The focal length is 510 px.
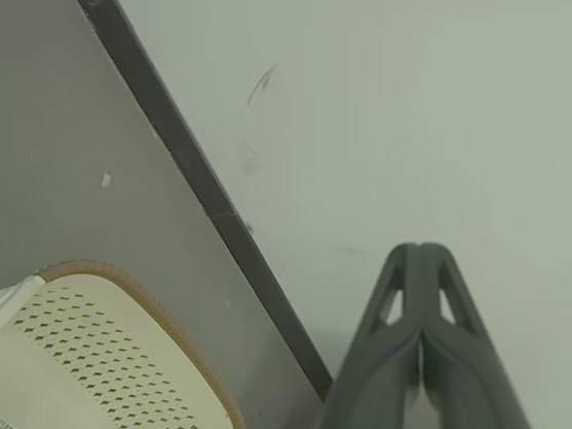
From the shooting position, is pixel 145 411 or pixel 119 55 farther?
pixel 119 55

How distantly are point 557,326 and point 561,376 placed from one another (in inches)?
4.33

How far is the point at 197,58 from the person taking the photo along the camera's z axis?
615mm

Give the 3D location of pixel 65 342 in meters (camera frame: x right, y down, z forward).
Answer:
(-0.190, 0.114, 0.517)

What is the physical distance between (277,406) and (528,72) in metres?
0.611

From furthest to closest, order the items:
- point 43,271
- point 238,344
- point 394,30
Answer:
point 238,344 > point 394,30 > point 43,271

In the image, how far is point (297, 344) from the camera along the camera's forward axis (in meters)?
0.858

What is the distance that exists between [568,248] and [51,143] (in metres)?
0.582

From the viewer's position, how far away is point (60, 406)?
53.8cm

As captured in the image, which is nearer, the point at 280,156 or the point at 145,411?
the point at 145,411

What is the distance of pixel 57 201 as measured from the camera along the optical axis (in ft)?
1.871

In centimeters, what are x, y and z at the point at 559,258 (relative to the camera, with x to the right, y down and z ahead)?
(33.7, 5.8, 57.3)

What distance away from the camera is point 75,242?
580 millimetres

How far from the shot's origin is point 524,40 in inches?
17.63

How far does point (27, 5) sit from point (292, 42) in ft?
0.867

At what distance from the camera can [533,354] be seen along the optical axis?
0.684m

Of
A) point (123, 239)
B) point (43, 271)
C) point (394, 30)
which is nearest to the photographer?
point (43, 271)

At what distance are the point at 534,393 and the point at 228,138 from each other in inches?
23.26

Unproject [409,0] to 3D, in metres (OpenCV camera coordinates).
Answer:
(0.119, -0.212, 0.475)

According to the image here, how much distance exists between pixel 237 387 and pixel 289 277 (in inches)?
6.39

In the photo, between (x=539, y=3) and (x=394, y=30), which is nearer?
(x=539, y=3)

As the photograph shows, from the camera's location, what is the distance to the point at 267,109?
618 millimetres

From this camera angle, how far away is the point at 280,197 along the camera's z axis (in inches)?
27.21
